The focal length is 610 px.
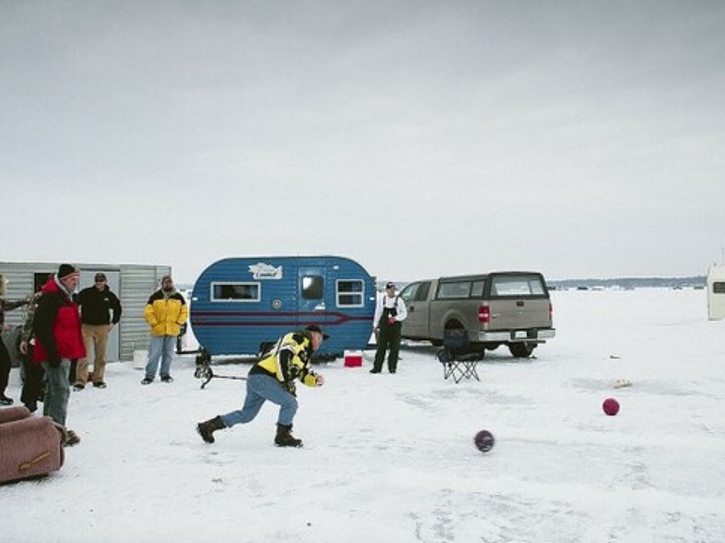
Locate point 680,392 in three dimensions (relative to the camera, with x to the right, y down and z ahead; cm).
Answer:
(513, 195, 968)

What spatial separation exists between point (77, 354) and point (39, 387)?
252 centimetres

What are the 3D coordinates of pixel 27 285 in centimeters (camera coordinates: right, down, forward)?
(-670, 29, 1258)

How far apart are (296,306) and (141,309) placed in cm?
349

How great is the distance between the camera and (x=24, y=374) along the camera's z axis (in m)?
8.98

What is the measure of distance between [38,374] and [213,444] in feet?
10.0

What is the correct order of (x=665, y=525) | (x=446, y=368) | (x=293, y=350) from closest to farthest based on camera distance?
1. (x=665, y=525)
2. (x=293, y=350)
3. (x=446, y=368)

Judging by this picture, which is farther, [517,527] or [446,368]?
[446,368]

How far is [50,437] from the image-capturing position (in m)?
5.57

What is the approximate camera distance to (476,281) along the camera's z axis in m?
13.9

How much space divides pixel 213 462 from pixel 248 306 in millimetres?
7880

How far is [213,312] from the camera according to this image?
13736 mm

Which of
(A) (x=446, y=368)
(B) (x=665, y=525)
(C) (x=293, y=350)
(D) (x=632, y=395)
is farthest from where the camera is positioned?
(A) (x=446, y=368)

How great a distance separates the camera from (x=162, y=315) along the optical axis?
11317 millimetres

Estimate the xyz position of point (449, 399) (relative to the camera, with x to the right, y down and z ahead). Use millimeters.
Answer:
(1347, 1982, 9407)

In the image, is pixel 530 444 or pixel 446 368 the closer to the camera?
pixel 530 444

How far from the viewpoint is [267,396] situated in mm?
6561

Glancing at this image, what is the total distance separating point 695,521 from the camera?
175 inches

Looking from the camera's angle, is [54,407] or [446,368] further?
[446,368]

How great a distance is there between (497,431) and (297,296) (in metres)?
7.35

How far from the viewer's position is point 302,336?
655 cm

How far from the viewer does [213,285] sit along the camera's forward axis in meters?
13.8

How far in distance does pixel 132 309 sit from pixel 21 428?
28.7 ft
